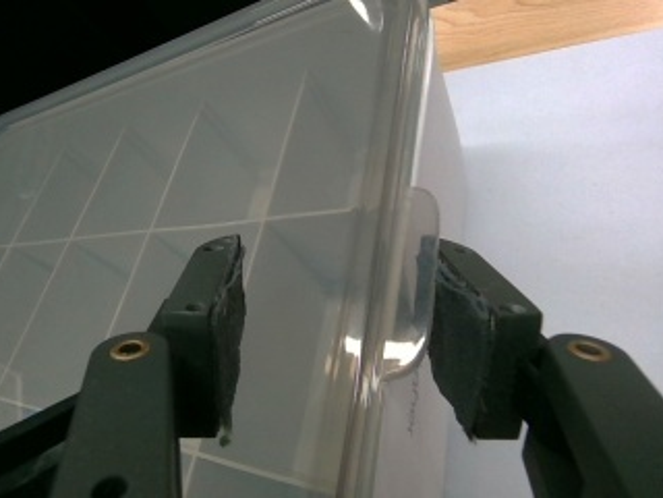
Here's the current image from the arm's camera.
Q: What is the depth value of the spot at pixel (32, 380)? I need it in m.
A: 0.181 m
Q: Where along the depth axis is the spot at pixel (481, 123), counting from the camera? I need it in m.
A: 0.211 m
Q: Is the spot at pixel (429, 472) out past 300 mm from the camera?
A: No
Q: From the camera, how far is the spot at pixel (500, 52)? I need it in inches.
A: 9.9 in
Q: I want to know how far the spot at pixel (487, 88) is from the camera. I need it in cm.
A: 22.0 cm
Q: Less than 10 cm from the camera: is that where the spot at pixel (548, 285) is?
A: No
